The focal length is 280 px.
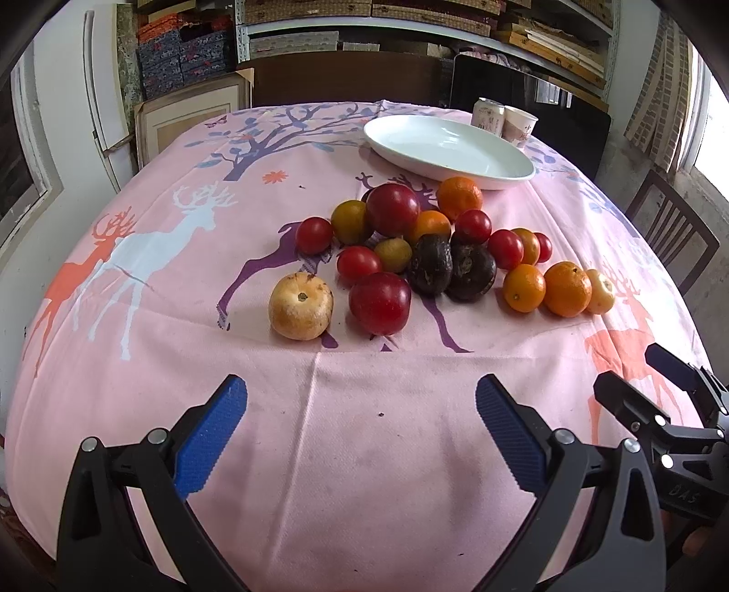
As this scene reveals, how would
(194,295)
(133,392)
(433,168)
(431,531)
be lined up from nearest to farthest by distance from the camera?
(431,531) → (133,392) → (194,295) → (433,168)

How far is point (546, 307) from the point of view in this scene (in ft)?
0.644

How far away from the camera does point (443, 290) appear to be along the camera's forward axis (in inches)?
8.01

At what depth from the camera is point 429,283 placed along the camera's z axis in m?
0.184

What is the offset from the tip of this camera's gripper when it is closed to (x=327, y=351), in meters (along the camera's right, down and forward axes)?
(-0.020, -0.003, 0.040)

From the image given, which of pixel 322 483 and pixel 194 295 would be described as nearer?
pixel 322 483

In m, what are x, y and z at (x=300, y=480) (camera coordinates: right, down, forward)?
(-0.031, 0.092, 0.119)

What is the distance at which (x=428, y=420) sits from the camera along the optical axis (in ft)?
0.466

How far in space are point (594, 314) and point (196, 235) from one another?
0.387 metres

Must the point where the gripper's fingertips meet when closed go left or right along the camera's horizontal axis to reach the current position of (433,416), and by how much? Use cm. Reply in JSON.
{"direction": "right", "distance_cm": 4.1}

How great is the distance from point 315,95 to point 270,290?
3.838 feet

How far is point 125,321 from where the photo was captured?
0.545ft

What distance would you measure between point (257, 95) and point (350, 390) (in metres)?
1.305

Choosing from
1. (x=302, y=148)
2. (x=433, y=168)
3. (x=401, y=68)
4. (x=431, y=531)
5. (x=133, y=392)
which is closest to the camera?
(x=431, y=531)

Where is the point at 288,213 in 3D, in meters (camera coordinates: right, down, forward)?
(-0.070, -0.085, 0.259)

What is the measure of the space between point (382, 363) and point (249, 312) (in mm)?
98

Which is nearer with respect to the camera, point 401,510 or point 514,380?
point 401,510

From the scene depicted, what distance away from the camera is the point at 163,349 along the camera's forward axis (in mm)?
158

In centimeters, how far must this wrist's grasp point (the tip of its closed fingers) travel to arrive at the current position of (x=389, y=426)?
3.9

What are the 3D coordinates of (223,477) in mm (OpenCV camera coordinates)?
(-73, 94, 114)

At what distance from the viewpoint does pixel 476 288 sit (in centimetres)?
18.4

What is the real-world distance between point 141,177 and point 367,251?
430mm

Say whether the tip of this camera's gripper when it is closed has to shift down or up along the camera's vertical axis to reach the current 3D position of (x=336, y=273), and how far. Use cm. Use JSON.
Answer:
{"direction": "up", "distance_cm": 5.5}

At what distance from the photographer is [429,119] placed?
16.49 inches

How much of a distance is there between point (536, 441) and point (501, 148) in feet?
1.543

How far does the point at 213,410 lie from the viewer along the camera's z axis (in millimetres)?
81
